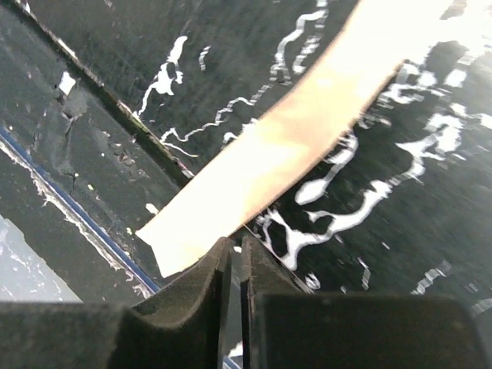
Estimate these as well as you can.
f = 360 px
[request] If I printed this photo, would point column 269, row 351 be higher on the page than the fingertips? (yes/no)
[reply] No.
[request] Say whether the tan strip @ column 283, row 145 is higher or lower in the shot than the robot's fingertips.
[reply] In the shot, the tan strip @ column 283, row 145 appears higher than the robot's fingertips.
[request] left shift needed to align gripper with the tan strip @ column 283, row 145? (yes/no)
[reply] No.
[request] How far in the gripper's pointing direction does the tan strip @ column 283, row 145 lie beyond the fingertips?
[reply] Around 2.8 cm forward.
